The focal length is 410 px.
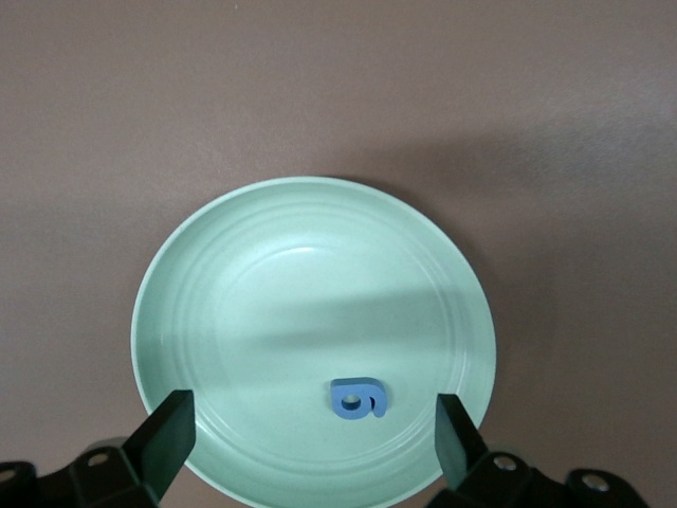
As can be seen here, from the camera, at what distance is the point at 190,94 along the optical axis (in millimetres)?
225

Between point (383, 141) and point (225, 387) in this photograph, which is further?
point (225, 387)

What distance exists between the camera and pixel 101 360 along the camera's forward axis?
26.0 centimetres

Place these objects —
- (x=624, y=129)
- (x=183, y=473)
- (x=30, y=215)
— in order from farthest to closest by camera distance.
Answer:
(x=183, y=473) > (x=30, y=215) > (x=624, y=129)

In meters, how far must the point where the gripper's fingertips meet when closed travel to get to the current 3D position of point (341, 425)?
0.10

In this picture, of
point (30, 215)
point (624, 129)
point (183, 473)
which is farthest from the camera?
point (183, 473)

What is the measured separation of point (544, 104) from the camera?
0.21 meters

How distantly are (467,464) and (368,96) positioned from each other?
0.18 metres

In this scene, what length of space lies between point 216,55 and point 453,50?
12.6cm

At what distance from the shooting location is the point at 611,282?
0.23 metres

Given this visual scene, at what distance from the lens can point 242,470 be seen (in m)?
0.25

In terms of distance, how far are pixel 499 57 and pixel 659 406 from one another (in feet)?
0.74

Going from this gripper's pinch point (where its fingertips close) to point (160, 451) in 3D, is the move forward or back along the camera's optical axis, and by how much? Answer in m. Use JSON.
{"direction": "back", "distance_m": 0.042}

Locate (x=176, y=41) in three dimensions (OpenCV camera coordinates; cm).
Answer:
(-9.0, -11.7, 22.0)

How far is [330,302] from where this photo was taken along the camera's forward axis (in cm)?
23.7

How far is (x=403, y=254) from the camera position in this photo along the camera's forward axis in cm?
22.4

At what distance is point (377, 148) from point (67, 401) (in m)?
0.26

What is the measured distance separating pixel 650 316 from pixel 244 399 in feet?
0.80

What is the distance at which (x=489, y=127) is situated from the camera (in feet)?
0.72

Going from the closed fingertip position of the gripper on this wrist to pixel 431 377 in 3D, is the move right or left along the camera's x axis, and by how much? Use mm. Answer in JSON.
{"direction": "right", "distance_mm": 63}

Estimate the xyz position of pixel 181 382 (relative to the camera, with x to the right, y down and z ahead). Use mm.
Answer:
(-96, 74, 245)

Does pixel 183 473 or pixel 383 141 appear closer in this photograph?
pixel 383 141

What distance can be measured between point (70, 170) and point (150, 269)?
8.4 centimetres

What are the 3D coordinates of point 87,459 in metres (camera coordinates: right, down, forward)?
(-0.064, 0.051, 0.103)

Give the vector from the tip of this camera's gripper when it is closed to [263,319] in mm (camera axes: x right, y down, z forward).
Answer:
(-35, -27, 77)

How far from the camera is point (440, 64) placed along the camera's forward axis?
0.21 meters
